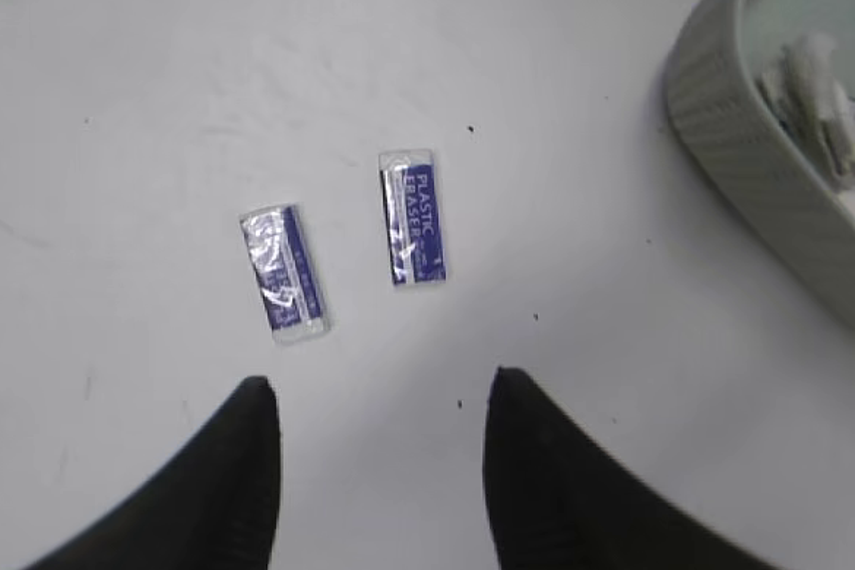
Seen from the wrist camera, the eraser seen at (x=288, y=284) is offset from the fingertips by 3.2 centimetres left.
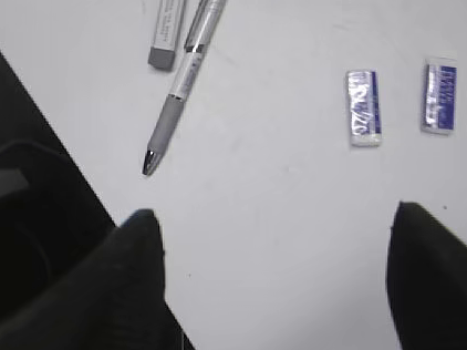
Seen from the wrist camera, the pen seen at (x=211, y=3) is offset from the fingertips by 3.8 centimetres left.
